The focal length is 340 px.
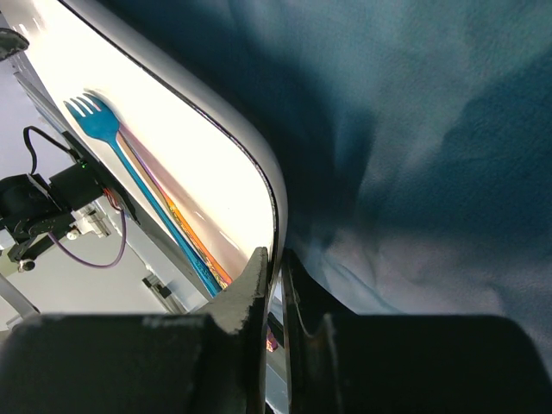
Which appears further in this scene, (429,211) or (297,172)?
(297,172)

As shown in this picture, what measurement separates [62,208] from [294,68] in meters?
0.514

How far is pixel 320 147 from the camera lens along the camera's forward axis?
0.117 m

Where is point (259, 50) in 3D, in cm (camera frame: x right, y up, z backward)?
(-0.7, 5.3, -11.1)

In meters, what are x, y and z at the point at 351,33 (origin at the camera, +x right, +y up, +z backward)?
(0.018, 0.044, -0.084)

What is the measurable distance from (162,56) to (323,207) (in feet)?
0.277

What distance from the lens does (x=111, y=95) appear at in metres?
0.213

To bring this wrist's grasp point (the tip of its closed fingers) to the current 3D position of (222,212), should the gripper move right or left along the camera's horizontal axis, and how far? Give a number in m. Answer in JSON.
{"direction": "left", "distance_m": 0.031}

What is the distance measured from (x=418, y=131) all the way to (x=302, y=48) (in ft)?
0.135

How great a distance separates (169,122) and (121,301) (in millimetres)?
2284

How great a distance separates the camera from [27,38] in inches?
9.21

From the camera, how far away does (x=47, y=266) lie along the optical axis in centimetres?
195.5

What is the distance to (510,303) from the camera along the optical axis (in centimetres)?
9.7

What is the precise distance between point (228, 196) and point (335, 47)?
0.102m

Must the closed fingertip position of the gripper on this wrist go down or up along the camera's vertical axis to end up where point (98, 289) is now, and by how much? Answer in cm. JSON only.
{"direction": "down", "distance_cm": 47.2}

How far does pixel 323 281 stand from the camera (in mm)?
178

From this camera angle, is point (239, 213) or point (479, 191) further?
point (239, 213)

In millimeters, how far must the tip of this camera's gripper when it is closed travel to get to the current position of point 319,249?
24

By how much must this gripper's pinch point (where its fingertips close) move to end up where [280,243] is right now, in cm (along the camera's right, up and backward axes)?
(0.2, 0.7, 2.0)

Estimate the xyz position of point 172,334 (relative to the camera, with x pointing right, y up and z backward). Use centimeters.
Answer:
(-1.1, -1.2, -3.3)

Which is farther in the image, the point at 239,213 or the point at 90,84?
the point at 90,84

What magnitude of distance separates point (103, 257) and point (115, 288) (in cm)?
28.7

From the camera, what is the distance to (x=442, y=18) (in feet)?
0.221

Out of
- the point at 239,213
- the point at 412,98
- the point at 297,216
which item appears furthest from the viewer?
the point at 239,213

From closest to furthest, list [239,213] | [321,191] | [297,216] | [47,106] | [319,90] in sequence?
[319,90] → [321,191] → [297,216] → [239,213] → [47,106]

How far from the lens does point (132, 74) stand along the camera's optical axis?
6.87 inches

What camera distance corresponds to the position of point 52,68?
0.818ft
